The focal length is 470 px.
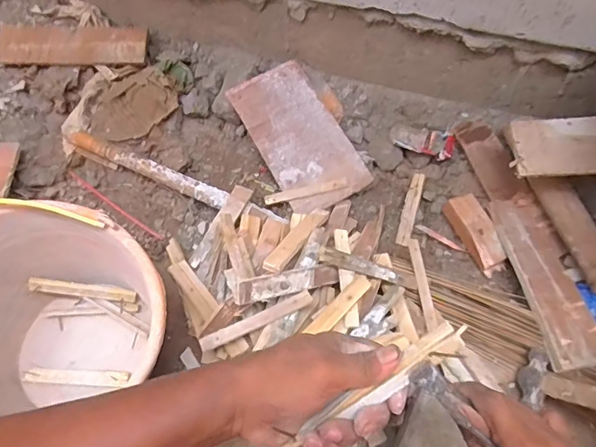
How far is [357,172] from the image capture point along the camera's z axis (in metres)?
0.912

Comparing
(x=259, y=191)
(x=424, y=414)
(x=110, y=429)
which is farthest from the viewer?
(x=259, y=191)

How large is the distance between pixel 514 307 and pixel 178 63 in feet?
2.755

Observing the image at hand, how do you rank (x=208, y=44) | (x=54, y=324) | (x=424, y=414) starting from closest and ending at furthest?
(x=424, y=414) < (x=54, y=324) < (x=208, y=44)

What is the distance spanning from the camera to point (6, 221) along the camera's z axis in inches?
24.96

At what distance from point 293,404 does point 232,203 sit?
1.863 feet

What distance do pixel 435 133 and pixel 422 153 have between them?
0.071m

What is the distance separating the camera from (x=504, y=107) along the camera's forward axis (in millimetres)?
972

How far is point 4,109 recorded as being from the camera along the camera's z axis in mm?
998

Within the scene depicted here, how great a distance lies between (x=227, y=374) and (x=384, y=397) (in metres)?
0.110

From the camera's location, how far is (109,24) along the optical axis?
1.084 metres

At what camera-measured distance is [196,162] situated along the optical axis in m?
0.967

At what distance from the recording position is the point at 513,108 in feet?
3.183

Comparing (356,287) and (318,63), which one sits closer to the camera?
(356,287)

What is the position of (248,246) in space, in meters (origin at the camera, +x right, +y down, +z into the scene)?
(-0.080, 0.038, 0.765)

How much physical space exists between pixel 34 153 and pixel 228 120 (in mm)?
395

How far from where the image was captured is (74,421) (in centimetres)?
28.9

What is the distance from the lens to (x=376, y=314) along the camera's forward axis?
69.8cm

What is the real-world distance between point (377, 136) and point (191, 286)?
501 millimetres

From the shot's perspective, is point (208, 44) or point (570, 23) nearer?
point (570, 23)

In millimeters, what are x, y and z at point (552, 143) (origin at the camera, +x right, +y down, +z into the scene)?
(430, -135, 802)

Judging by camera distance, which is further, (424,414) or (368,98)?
(368,98)

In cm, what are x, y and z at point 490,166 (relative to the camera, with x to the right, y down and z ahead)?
(38.1, -11.3, 93.8)
